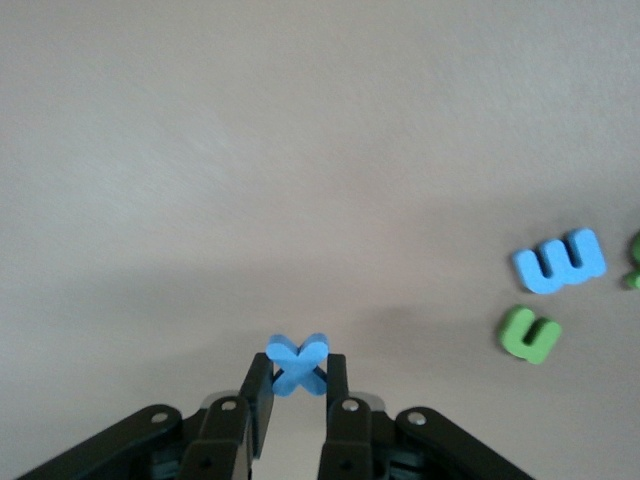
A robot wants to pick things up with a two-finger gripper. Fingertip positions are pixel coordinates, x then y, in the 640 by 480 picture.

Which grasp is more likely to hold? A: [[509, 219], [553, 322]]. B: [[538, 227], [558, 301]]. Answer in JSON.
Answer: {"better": "B", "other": "blocked"}

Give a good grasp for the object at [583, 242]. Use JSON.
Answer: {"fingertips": [[523, 195], [589, 324]]}

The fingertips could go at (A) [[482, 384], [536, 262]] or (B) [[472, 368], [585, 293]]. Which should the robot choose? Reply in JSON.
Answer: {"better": "B", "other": "blocked"}

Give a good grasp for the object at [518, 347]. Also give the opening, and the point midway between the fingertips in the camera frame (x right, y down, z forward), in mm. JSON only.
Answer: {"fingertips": [[484, 311], [566, 353]], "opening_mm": 46, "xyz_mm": [103, 45, 197]}

